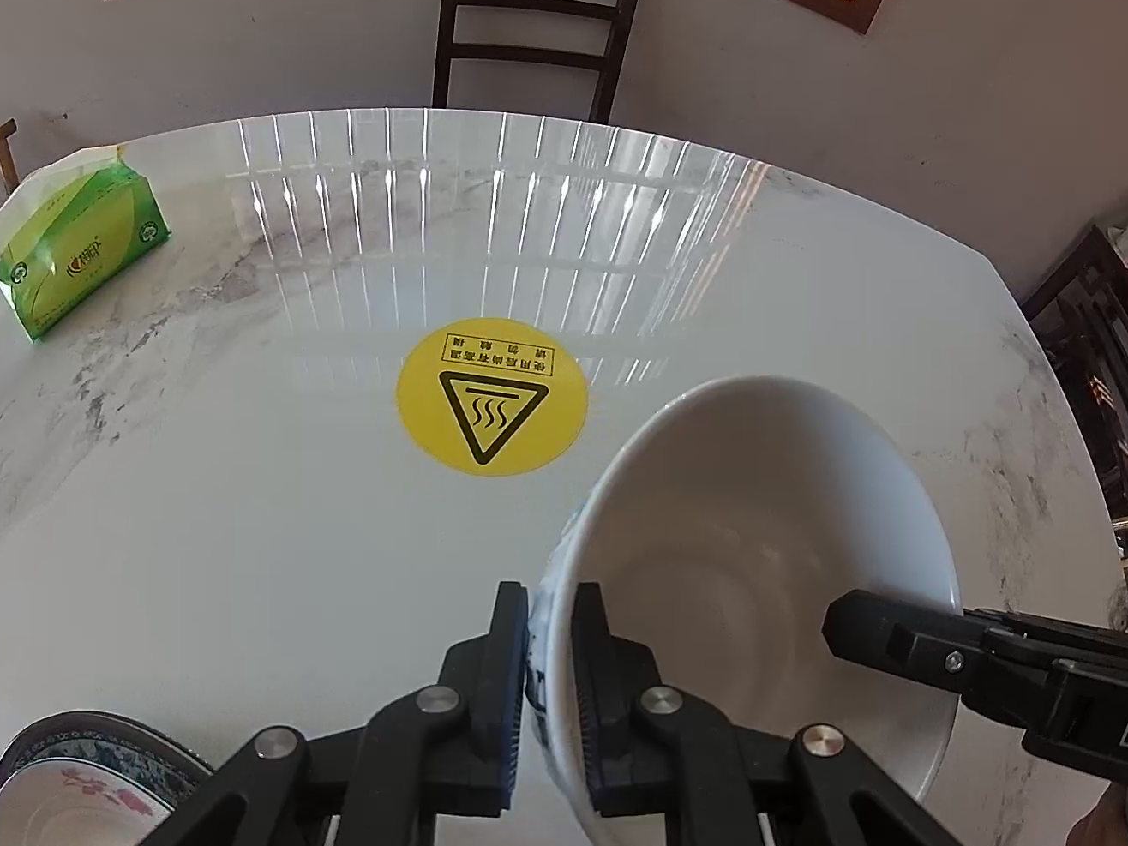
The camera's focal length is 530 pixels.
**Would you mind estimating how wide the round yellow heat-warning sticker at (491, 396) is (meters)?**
0.100

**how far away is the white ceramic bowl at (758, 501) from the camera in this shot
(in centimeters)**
13.6

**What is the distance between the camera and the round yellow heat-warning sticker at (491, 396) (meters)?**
0.269

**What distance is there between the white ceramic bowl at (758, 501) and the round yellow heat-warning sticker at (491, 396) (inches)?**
6.5

